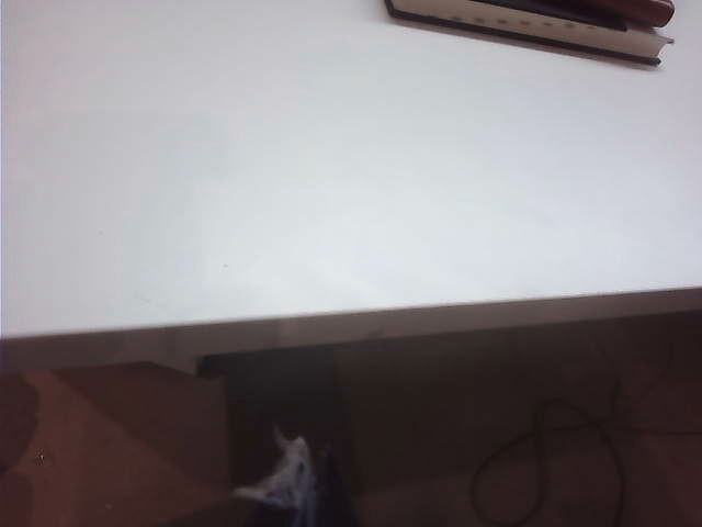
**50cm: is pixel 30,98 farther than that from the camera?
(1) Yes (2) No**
(2) No

